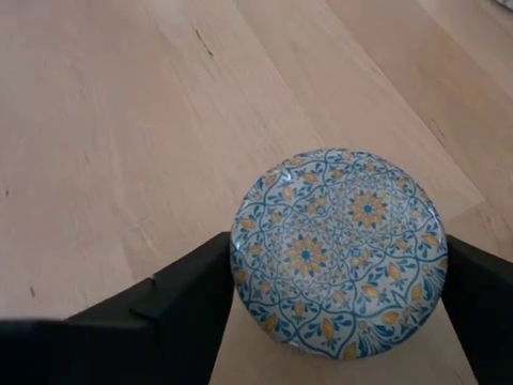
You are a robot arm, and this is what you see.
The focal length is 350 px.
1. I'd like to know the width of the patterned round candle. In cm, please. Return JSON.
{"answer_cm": 6.0}
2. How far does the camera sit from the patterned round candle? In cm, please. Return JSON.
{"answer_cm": 9.6}
